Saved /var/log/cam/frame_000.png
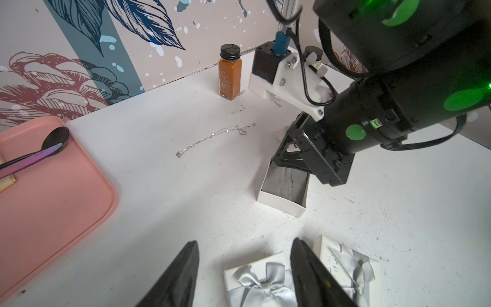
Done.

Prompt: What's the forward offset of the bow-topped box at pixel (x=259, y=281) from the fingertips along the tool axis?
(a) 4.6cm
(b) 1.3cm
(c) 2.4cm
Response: (a) 4.6cm

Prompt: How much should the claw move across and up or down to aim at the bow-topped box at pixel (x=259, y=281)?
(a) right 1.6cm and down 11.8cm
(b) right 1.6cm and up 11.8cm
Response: (a) right 1.6cm and down 11.8cm

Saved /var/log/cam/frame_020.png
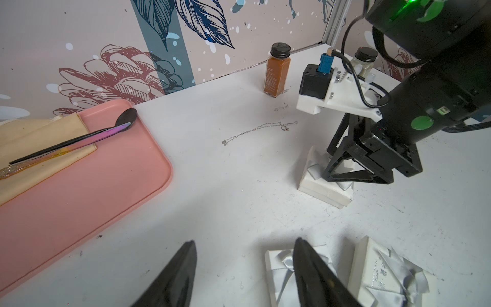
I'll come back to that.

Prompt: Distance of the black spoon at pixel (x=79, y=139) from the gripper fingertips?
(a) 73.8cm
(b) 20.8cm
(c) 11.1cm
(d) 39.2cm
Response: (d) 39.2cm

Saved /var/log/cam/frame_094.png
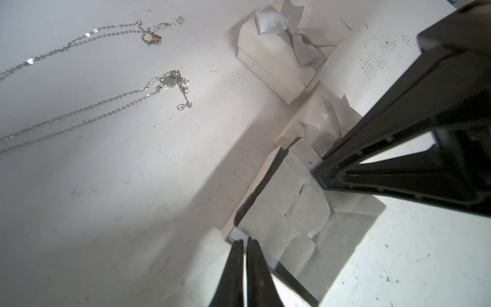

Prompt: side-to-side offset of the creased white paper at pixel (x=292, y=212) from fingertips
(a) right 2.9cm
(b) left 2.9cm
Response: (a) right 2.9cm

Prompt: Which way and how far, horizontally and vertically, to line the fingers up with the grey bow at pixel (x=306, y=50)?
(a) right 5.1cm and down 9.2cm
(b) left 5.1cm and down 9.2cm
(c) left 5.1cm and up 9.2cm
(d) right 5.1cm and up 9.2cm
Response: (d) right 5.1cm and up 9.2cm

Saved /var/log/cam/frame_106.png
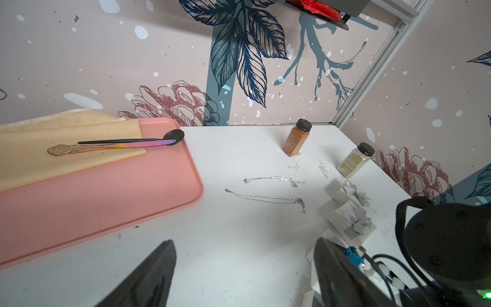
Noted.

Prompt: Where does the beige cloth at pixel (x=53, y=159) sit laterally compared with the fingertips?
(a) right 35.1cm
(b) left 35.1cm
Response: (b) left 35.1cm

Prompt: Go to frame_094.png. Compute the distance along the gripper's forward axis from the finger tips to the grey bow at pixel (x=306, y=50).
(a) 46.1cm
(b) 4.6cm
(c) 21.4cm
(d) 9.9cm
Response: (d) 9.9cm

